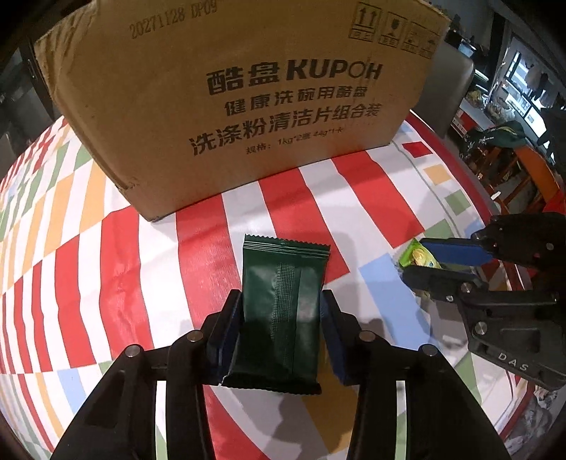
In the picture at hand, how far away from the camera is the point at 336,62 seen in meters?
0.081

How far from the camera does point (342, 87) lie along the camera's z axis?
3.89 inches

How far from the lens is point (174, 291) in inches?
4.82

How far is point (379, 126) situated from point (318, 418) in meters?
0.213

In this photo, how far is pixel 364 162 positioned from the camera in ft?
0.558

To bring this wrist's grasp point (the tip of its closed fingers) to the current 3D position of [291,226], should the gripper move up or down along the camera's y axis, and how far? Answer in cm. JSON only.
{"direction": "up", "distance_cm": 4.4}

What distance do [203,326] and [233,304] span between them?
21mm

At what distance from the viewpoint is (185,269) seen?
0.421ft

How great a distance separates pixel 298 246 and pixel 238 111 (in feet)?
0.270

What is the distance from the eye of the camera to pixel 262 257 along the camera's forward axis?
124mm

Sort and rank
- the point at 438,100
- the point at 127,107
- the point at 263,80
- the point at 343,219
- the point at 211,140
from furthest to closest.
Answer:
1. the point at 438,100
2. the point at 343,219
3. the point at 211,140
4. the point at 263,80
5. the point at 127,107

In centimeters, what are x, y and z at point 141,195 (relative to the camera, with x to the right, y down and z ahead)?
(-8.4, -2.7, 11.1)

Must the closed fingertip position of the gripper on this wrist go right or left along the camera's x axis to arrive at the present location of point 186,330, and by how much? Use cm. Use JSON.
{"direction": "left", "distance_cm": 5.5}

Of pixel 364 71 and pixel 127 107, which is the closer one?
pixel 127 107

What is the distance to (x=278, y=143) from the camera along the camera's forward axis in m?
0.127

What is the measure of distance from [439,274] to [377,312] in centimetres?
4.6

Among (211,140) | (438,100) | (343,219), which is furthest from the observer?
(438,100)

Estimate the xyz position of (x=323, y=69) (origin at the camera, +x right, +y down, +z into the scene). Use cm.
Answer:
(2.2, -8.7, 8.4)

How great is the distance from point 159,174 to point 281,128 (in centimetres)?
7.5

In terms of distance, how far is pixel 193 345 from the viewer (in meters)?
0.070

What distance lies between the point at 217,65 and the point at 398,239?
0.503 feet

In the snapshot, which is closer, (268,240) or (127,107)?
(127,107)

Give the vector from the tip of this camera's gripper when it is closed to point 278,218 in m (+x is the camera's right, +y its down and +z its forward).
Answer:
(-0.001, -0.049, 0.014)

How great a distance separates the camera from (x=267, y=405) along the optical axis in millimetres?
98

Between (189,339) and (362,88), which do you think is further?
(362,88)

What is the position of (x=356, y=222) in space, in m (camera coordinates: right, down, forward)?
(0.053, -0.013, 0.146)

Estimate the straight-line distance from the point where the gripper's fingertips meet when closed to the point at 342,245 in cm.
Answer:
5.2
